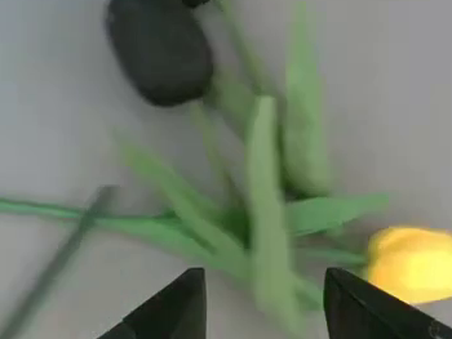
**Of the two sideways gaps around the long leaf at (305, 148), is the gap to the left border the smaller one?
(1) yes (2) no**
2

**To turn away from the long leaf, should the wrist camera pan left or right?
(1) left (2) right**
1

